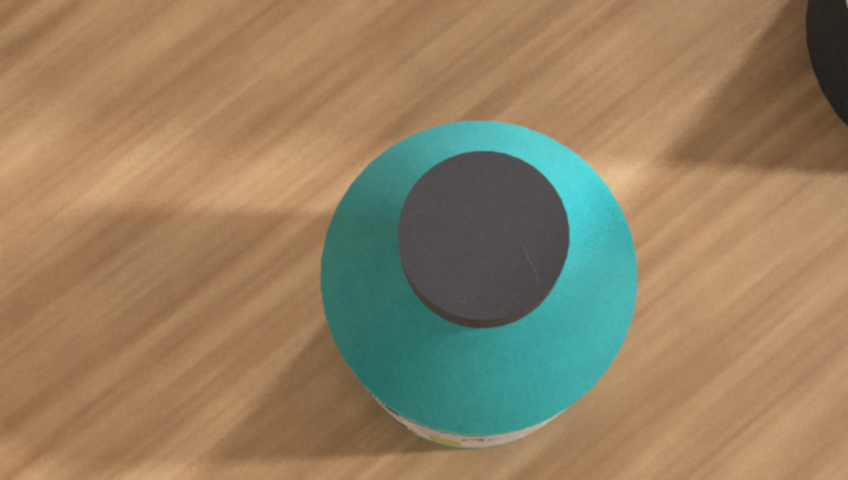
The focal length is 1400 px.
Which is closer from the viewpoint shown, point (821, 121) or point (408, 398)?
point (408, 398)

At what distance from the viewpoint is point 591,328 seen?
27.5 centimetres

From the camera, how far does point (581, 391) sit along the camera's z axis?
28.2 cm

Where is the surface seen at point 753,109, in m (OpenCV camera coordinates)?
(0.094, -0.037, 0.400)

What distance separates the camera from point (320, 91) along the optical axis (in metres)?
0.40

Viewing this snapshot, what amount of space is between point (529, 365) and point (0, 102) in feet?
0.68

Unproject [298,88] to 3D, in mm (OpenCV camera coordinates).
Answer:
(-36, -44, 404)

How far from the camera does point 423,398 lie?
27.7cm

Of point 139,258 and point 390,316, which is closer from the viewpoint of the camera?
point 390,316

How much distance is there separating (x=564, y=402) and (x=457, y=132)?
5.9cm

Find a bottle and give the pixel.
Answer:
(478,281)

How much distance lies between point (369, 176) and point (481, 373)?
4.9 cm

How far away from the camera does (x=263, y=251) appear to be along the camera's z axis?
0.40 m

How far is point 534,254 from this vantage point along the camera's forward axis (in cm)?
24.2

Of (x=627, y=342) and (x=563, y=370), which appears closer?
(x=563, y=370)

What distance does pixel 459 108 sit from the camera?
0.40m

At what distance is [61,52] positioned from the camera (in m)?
0.41

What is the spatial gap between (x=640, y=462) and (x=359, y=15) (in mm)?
151
